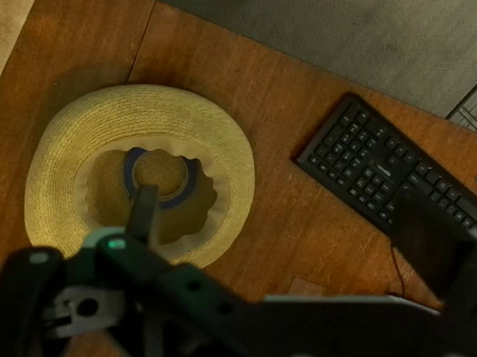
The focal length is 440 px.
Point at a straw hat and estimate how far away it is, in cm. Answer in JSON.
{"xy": [139, 134], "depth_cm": 55.5}
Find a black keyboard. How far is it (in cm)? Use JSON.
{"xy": [359, 157], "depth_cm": 66.6}
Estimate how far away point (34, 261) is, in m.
0.10
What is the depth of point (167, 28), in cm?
62.3
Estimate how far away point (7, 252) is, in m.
0.69
